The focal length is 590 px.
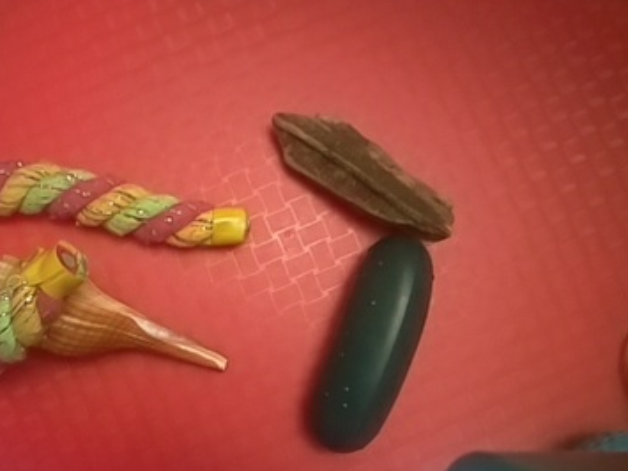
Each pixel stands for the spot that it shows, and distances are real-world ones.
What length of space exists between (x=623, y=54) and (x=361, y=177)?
0.119 metres

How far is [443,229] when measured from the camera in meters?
0.195

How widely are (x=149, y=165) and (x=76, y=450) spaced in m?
0.104

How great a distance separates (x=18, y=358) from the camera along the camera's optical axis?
0.155 meters

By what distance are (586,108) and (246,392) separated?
0.160 m

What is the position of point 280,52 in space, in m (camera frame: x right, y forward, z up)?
(-0.012, 0.218, 0.066)

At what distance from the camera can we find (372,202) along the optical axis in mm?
198

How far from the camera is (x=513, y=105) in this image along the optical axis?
0.750ft

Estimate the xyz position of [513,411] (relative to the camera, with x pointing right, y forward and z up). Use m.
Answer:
(0.070, 0.211, -0.061)

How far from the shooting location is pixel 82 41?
0.681 ft

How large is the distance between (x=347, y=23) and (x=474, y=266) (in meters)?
0.098

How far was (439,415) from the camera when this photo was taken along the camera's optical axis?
207mm

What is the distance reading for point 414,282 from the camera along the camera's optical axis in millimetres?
192

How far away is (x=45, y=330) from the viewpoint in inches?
6.17

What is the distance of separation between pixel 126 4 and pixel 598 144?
0.179m

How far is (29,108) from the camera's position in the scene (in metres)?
0.201

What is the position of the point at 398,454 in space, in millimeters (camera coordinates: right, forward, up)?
(30, 203, -75)

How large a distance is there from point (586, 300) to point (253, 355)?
11.9 cm
